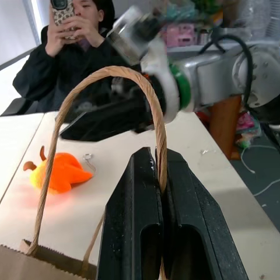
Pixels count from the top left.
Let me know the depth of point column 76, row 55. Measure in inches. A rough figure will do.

39 inches

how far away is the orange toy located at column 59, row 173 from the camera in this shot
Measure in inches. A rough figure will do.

14 inches

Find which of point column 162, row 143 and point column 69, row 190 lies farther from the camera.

point column 69, row 190

